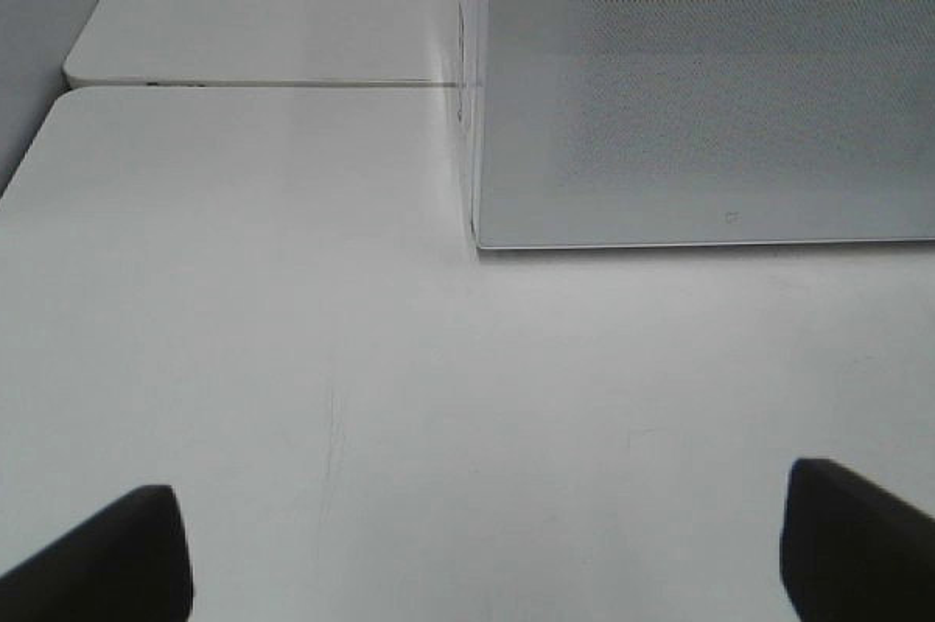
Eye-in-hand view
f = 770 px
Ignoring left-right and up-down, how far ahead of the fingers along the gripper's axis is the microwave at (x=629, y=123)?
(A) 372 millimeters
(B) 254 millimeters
A

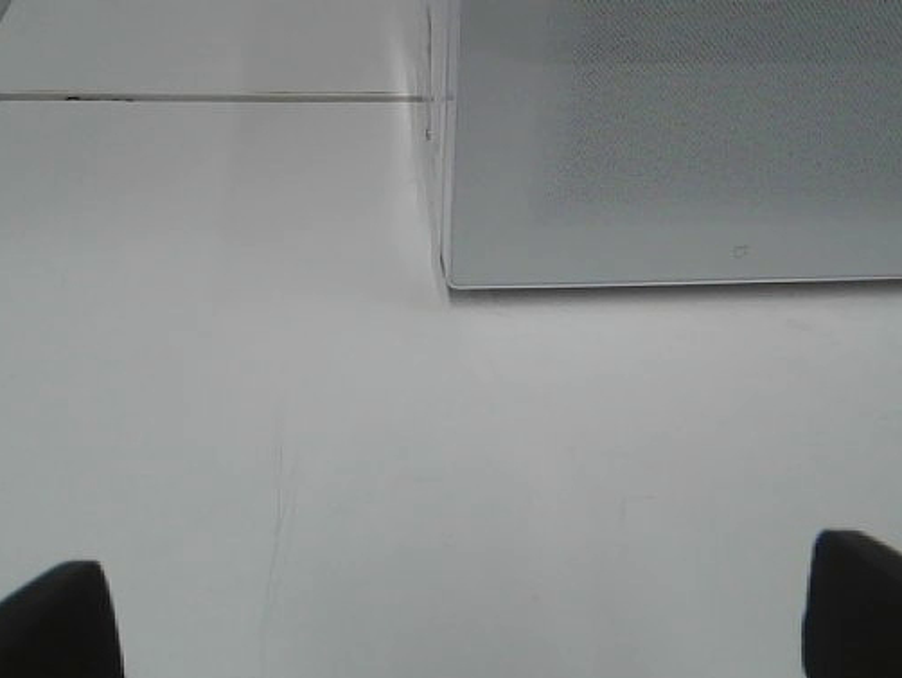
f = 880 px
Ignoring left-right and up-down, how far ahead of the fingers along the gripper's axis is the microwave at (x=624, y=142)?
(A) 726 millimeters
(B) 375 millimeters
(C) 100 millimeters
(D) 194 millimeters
B

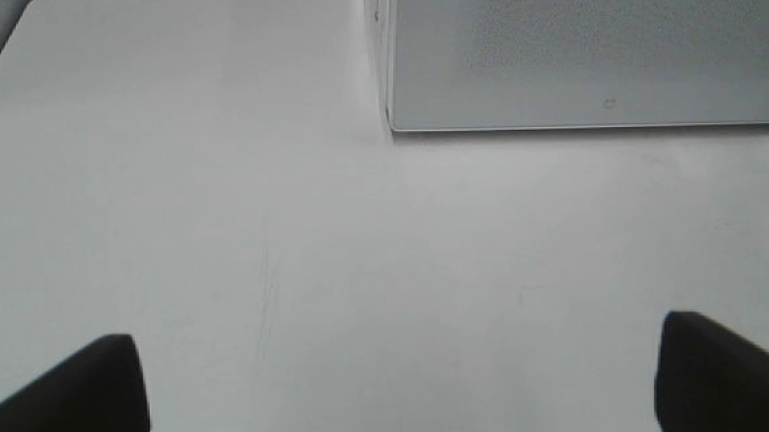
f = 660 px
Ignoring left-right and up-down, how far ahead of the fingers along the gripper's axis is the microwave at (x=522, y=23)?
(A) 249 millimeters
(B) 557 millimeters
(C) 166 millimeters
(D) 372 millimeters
D

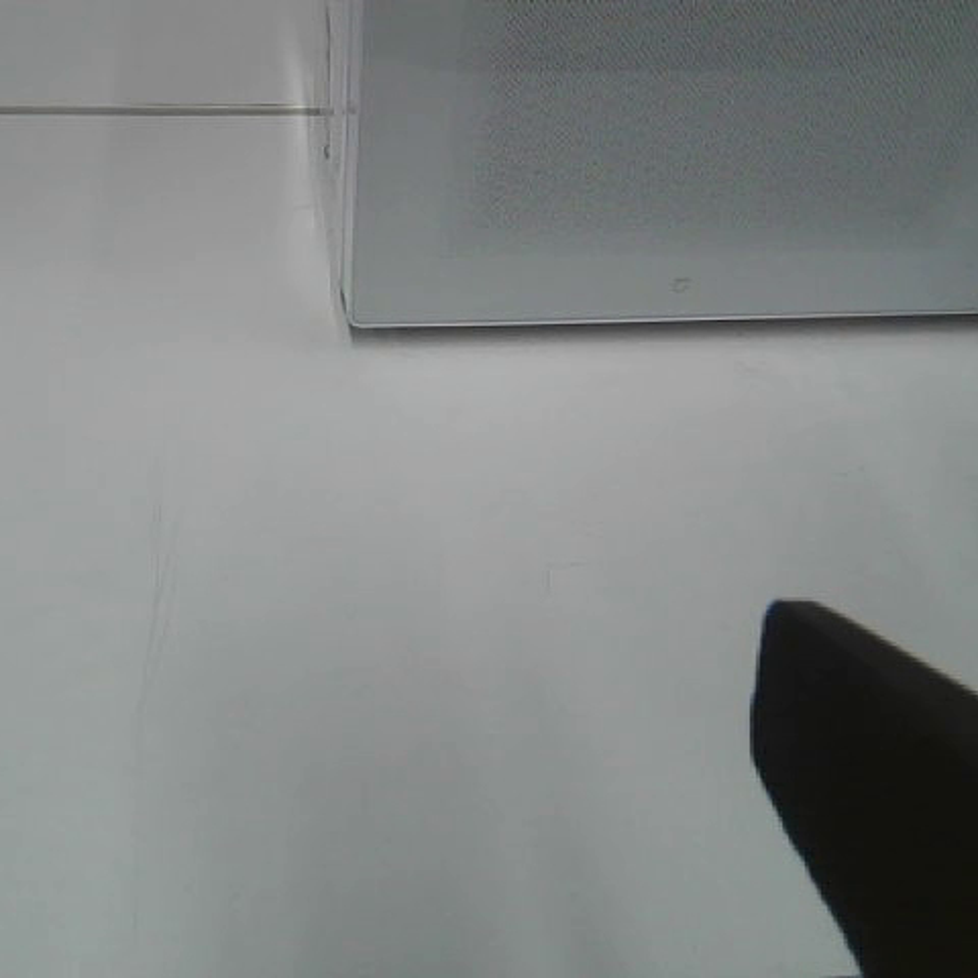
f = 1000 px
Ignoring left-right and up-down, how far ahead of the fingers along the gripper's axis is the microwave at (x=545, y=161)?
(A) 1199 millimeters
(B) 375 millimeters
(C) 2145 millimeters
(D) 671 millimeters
B

